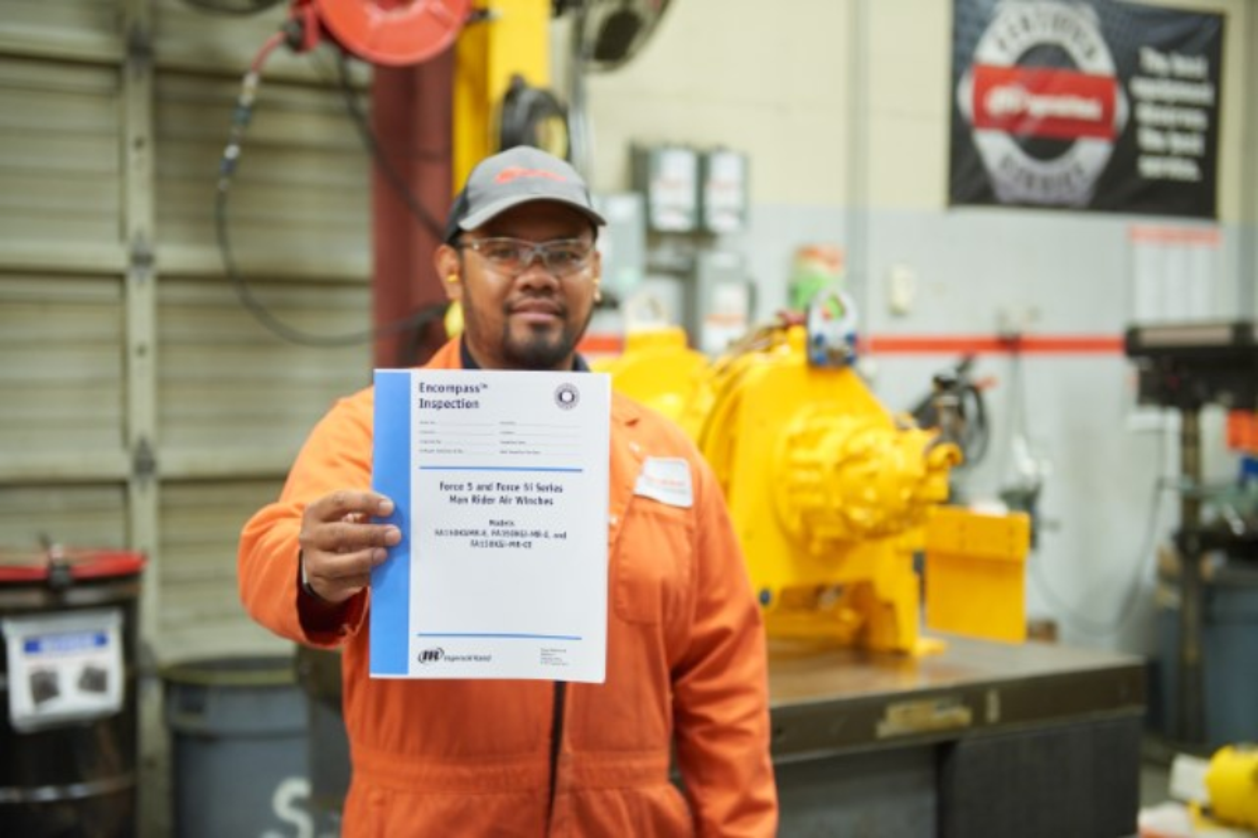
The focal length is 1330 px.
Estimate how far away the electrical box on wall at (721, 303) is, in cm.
470.7
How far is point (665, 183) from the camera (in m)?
4.645
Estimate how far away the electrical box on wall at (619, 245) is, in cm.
451.2
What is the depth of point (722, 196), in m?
4.750
